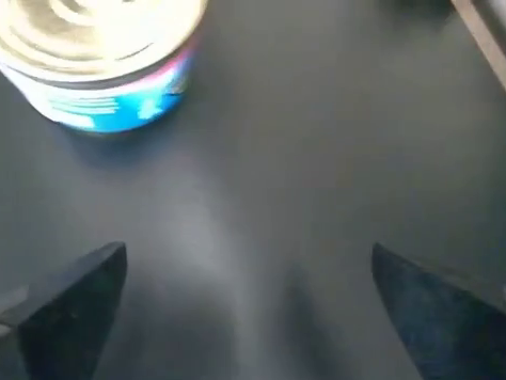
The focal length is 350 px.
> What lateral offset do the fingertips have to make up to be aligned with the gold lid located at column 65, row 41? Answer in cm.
left: 6.3
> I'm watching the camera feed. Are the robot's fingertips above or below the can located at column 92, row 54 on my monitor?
below
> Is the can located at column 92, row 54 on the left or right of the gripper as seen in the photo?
left
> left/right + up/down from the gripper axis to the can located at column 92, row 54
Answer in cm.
left: 5.3, up: 6.1
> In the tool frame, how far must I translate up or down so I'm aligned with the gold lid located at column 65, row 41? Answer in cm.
up: 6.5
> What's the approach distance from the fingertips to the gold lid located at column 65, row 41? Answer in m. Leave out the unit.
0.031
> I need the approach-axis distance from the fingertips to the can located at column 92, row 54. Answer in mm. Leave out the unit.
29
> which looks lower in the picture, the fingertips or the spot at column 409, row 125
the fingertips
